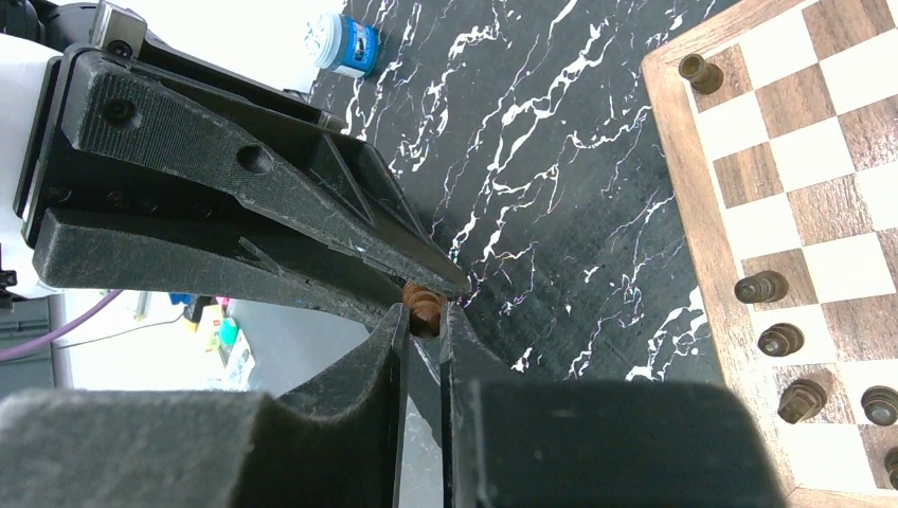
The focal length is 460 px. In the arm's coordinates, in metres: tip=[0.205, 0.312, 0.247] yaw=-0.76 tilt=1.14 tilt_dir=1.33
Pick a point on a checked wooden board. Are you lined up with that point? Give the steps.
Checked wooden board: pixel (780, 143)
Where the gripper would land, going straight down: (685, 292)
Offset right in the image ≈ 0.062 m
Offset up in the image ≈ 0.083 m
Image right, in the arm's axes = (cos(yaw), sin(yaw)) = (cos(-0.76), sin(-0.76)) = (0.725, -0.689)
Image up, in the arm's axes = (-sin(yaw), cos(yaw)) = (0.689, 0.725)
Move = offset right × image right + offset up × image up = 0.062 × (0.725, -0.689) + 0.083 × (0.689, 0.725) = (0.102, 0.017) m
Goal = tip + move = (0.205, 0.312) + (0.102, 0.017) = (0.307, 0.329) m
Distance to move = √(0.102² + 0.017²) = 0.103 m
Lined up (within 0.02 m)? 0.103 ≥ 0.02, so no
